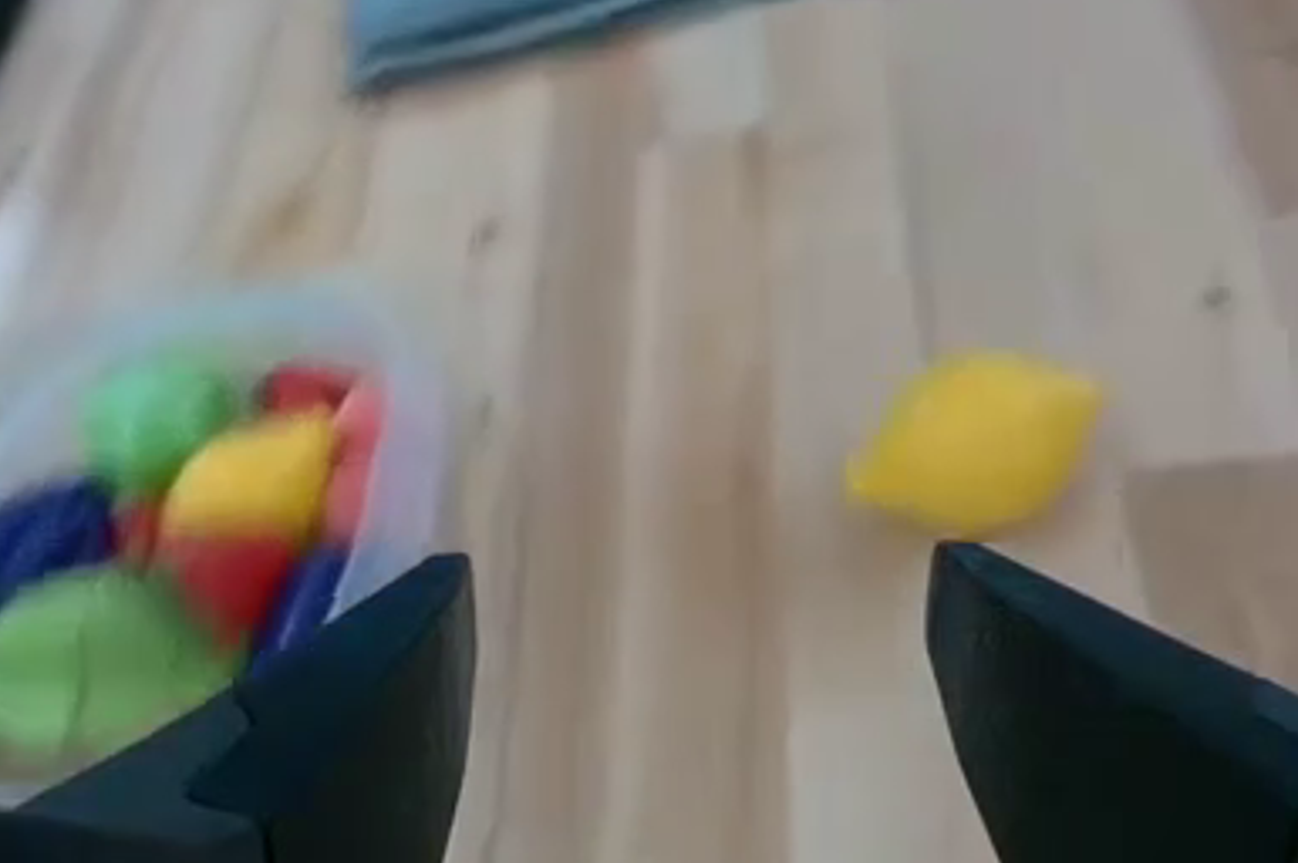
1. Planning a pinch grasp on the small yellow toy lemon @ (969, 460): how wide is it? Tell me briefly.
Approximately 46 mm.
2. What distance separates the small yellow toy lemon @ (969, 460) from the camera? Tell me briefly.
It's about 262 mm away.
